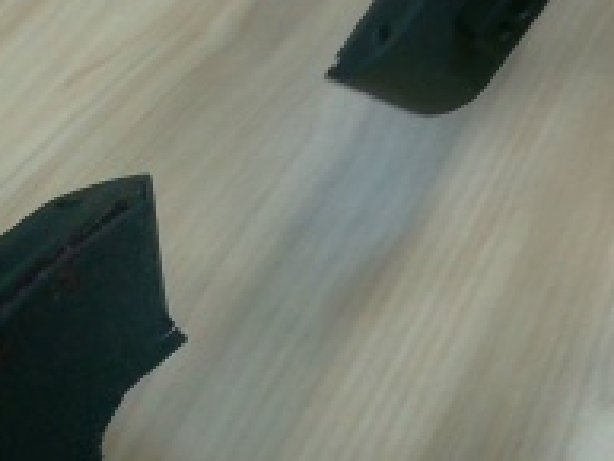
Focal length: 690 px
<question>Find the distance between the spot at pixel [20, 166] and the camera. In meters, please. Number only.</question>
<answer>0.267</answer>
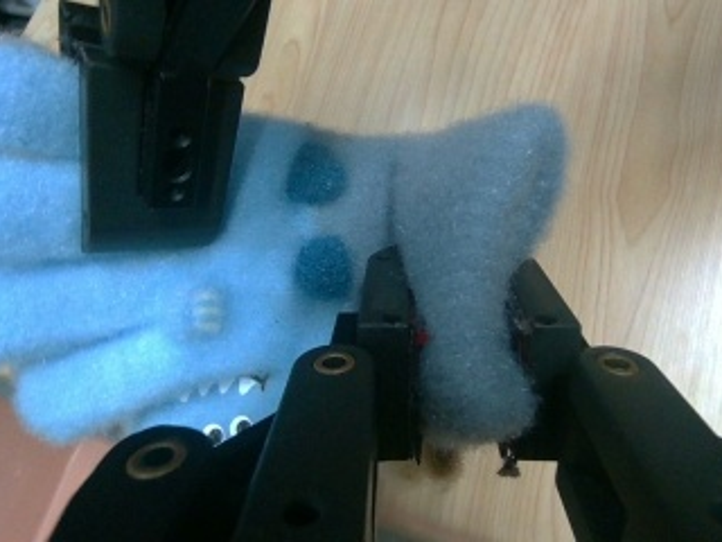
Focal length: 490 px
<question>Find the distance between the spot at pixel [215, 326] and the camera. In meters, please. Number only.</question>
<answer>0.104</answer>
